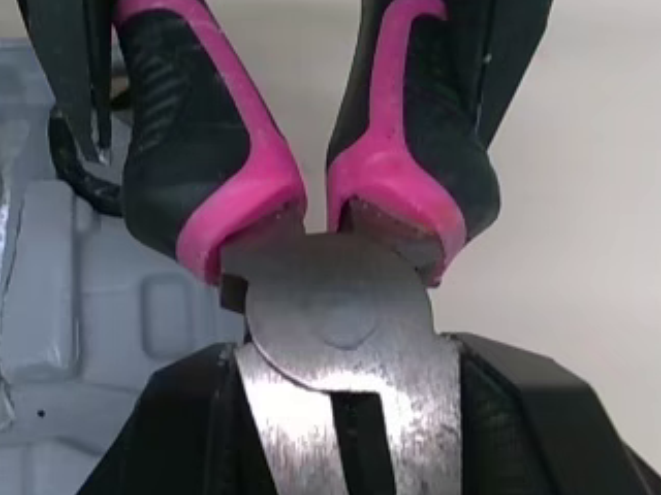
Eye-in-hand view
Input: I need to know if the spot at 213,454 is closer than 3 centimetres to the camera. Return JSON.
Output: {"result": false}
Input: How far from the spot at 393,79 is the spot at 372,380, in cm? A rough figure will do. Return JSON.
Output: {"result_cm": 4}
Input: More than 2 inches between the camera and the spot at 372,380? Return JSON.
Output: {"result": true}
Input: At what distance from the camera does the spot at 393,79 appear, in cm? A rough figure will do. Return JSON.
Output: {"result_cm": 11}
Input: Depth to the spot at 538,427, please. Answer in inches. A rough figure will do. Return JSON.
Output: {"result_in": 3}
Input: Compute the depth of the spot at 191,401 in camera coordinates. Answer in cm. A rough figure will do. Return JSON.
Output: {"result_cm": 8}
